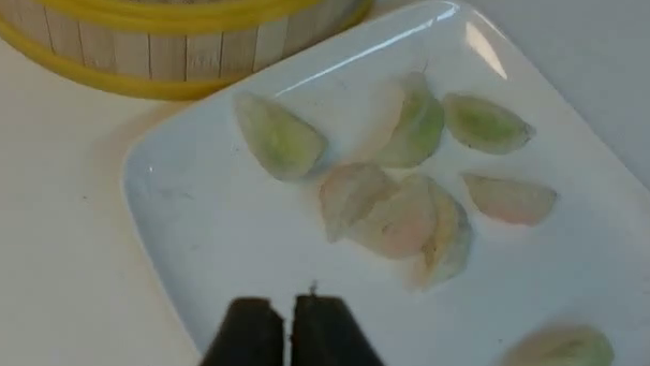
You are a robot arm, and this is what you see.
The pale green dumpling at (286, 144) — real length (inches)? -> 2.1
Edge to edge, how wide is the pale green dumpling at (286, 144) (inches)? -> 1.1
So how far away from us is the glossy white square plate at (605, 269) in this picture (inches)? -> 19.1
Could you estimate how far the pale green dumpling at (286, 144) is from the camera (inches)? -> 19.1
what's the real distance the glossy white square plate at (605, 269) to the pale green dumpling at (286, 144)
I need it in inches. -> 6.7
